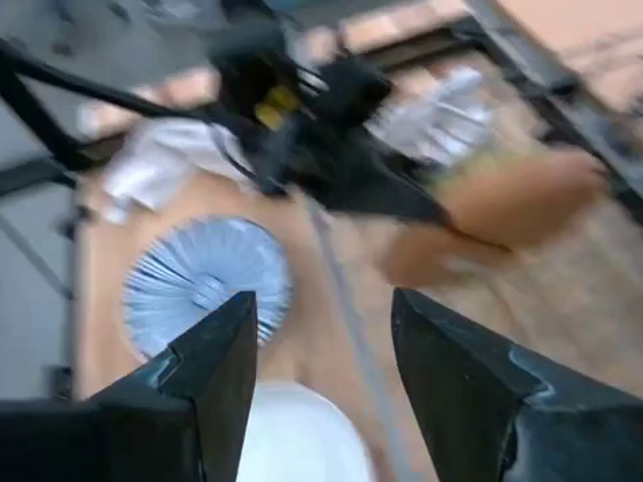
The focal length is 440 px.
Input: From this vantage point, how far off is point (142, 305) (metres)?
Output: 0.540m
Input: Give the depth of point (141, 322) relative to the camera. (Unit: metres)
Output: 0.526m
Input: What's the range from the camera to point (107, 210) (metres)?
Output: 0.683m
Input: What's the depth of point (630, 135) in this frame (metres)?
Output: 0.626m
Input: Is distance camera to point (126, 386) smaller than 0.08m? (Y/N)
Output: Y
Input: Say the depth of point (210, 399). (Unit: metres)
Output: 0.068m
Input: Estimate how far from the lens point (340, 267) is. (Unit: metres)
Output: 0.576m
